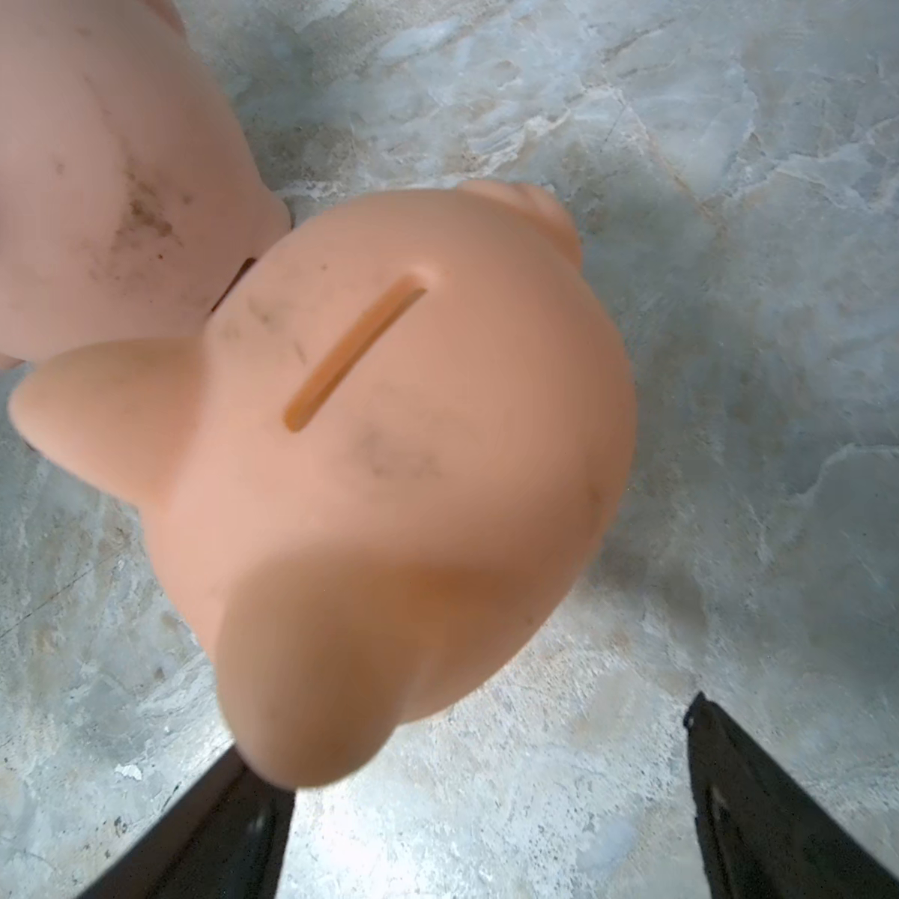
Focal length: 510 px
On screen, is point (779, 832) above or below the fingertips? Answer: Below.
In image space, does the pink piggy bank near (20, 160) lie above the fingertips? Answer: Yes.
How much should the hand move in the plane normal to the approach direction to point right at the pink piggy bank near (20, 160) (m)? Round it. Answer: Left by 0.12 m and up by 0.09 m.
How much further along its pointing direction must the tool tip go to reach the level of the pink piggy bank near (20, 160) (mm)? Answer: 78 mm.
